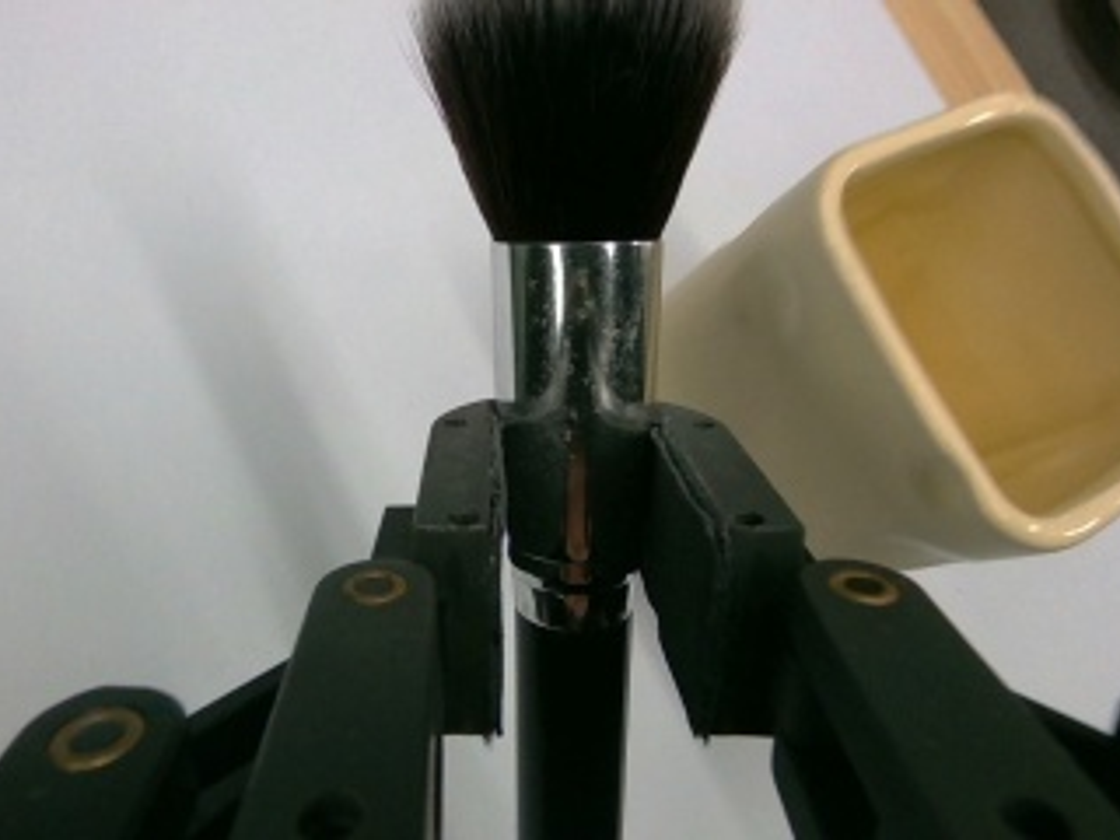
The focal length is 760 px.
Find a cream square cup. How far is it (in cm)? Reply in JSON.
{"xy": [936, 341], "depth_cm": 20.1}
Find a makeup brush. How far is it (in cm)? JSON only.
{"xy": [572, 78], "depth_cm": 6.9}
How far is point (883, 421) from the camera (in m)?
0.135
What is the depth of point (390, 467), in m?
0.208
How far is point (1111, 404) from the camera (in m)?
0.169
